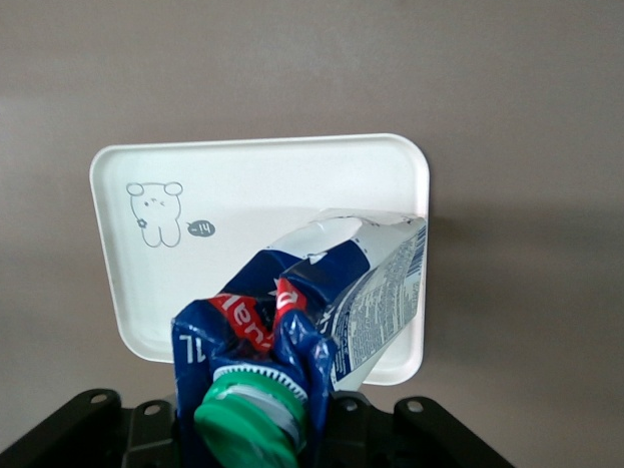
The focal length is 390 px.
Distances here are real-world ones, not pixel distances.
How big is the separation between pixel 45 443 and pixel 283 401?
5.5 cm

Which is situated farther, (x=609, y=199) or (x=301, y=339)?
(x=609, y=199)

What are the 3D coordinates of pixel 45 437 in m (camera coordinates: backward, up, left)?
(-0.088, -0.046, 0.061)

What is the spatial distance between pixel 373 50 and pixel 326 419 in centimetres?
27.0

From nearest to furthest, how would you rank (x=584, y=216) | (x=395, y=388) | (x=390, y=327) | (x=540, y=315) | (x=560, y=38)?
(x=390, y=327) < (x=560, y=38) < (x=584, y=216) < (x=540, y=315) < (x=395, y=388)

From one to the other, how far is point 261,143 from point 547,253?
24.6cm

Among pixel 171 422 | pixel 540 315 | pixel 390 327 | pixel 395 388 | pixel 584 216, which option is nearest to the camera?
pixel 171 422

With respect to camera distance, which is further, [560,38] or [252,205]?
[252,205]

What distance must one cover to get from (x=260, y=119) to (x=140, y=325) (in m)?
0.253

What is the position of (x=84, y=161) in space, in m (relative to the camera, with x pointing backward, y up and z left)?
(-0.378, 0.071, 0.223)

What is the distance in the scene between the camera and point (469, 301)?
324 mm

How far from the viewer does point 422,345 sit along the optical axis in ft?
1.098

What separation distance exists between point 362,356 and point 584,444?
11.69 inches

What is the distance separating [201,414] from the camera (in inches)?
3.92

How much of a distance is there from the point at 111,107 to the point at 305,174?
194mm

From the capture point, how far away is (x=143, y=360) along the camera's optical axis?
42.4 cm

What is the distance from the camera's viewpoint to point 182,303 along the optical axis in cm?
39.2

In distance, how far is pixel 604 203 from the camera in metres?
0.283

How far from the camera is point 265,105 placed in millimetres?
323

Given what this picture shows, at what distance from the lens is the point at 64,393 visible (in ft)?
1.532

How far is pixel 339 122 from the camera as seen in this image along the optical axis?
31.2 centimetres

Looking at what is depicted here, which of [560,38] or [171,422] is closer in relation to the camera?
[171,422]

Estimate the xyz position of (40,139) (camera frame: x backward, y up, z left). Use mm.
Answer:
(-383, 94, 271)
